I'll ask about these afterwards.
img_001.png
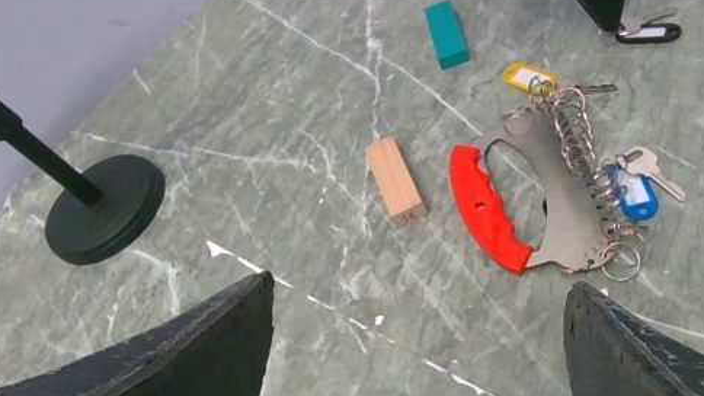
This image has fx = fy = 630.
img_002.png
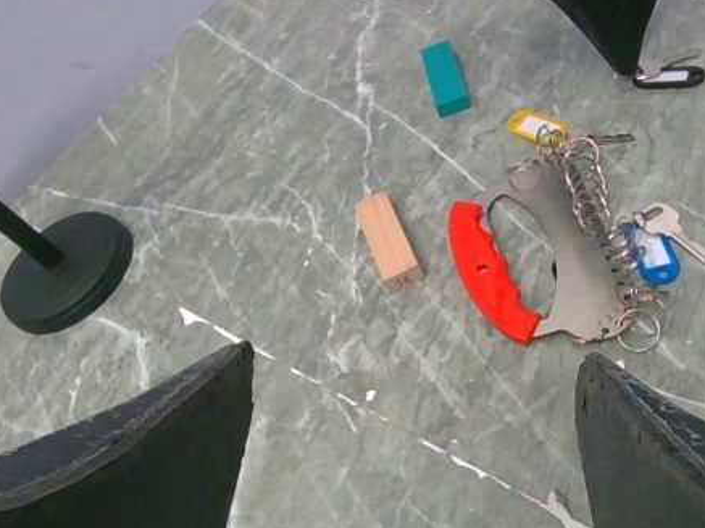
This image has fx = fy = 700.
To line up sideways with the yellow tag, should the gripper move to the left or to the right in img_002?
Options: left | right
right
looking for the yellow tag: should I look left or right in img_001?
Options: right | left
right
